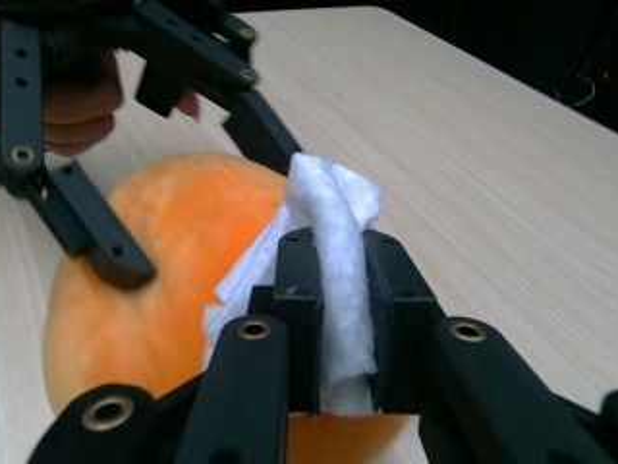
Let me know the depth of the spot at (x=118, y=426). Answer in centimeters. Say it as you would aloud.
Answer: five centimetres
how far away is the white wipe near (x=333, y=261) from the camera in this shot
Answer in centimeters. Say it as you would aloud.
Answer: nine centimetres
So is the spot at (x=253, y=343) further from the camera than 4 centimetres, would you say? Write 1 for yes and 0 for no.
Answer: 1
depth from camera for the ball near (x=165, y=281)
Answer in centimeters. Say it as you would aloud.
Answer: twelve centimetres
